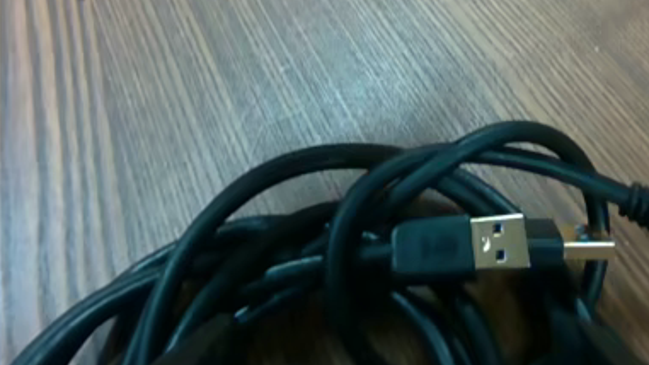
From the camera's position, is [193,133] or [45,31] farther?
[45,31]

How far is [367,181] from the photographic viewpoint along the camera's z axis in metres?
0.127

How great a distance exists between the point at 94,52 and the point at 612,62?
0.620 ft

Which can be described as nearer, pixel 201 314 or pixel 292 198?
pixel 201 314

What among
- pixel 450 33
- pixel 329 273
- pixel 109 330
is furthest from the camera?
pixel 450 33

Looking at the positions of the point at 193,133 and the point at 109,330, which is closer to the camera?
the point at 109,330

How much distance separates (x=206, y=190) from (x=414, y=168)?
0.240 feet

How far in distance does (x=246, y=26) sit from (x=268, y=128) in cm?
5.0

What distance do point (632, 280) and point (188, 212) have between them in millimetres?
129

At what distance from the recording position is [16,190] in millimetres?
182

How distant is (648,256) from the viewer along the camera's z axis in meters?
0.148

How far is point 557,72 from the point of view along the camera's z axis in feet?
0.611

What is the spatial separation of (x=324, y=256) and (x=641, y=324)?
0.088 m

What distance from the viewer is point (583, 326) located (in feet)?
0.277

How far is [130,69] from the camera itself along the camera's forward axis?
0.205 m

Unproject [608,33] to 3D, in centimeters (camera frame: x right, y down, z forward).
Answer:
(10.8, -5.7, 19.4)

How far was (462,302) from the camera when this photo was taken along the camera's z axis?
12.5 centimetres

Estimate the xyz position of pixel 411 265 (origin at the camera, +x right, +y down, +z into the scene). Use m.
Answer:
(0.019, 0.018, 0.122)

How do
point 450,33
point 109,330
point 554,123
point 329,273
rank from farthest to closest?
point 450,33
point 554,123
point 109,330
point 329,273

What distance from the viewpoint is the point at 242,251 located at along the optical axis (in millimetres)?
136

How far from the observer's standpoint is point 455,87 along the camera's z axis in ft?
0.613

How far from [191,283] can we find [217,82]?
8.1 cm

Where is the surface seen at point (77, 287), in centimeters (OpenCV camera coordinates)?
(-6.6, 2.8, 16.3)
